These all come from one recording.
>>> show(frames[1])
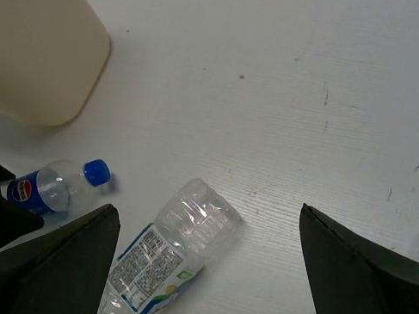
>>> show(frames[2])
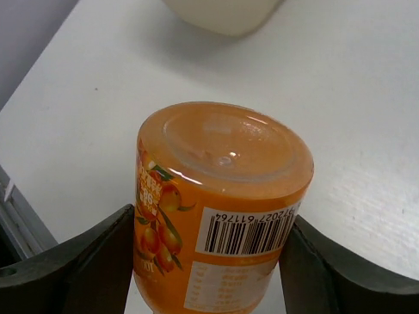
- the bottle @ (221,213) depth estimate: 9.8 centimetres
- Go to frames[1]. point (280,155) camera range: 39.1 centimetres
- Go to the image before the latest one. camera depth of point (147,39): 51.4 centimetres
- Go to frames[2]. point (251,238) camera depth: 10.4 centimetres
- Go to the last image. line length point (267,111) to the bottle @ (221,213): 28.6 centimetres
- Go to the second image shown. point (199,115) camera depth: 13.4 centimetres
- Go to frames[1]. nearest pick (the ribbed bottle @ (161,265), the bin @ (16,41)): The ribbed bottle
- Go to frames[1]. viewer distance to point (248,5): 48.5 centimetres
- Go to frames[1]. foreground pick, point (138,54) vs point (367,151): Point (367,151)
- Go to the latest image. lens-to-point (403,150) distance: 28.0 centimetres
